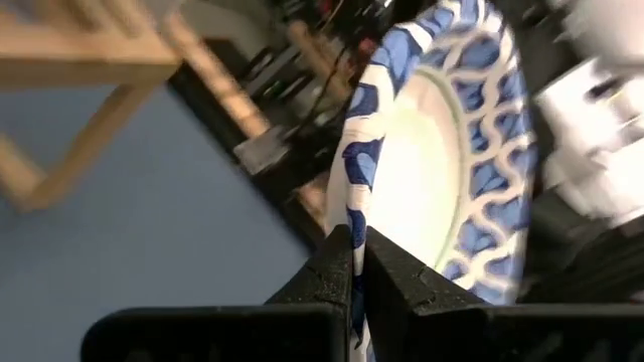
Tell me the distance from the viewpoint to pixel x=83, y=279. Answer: 266 mm.
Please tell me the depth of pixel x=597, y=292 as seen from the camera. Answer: 441 mm.
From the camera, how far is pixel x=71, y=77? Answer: 156 mm.
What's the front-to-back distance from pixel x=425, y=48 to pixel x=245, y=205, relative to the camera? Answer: 381 mm.
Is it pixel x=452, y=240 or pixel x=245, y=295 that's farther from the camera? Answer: Pixel x=245, y=295.
